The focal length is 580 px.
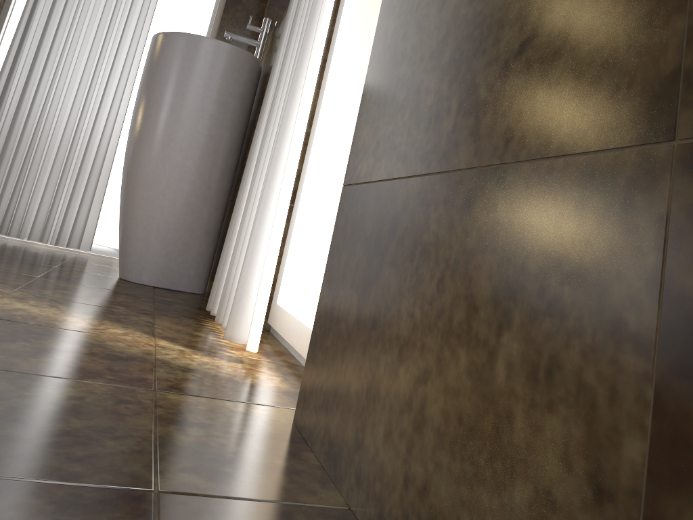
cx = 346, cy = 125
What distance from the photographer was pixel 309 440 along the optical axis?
0.78m

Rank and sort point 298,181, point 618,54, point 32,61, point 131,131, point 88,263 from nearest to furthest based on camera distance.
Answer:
point 618,54 < point 298,181 < point 131,131 < point 88,263 < point 32,61

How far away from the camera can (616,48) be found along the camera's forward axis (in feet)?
1.34

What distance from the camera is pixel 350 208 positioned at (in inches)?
34.3

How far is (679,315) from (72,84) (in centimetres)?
283

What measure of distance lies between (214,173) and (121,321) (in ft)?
2.70

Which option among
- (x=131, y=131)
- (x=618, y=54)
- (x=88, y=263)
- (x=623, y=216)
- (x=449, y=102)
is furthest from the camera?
(x=88, y=263)

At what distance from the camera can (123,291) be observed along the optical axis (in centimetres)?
180

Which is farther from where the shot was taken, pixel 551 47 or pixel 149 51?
pixel 149 51

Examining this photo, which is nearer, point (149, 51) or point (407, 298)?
point (407, 298)

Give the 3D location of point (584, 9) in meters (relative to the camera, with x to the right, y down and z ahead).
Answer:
(0.19, -0.09, 0.46)

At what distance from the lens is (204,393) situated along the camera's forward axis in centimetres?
91

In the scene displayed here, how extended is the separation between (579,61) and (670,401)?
239 millimetres

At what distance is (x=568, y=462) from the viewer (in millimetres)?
353

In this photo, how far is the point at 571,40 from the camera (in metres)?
0.46

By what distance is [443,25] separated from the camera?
2.35 ft

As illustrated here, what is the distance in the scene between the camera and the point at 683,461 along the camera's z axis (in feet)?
0.94

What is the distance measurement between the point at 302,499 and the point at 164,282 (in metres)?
1.59

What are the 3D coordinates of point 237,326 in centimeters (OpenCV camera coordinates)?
(-22, 41, 120)

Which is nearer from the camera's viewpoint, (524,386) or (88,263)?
(524,386)

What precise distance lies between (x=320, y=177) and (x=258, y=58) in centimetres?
84

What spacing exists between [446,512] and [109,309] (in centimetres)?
120

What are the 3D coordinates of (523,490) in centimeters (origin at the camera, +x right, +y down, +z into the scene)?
(12, 24, 38)
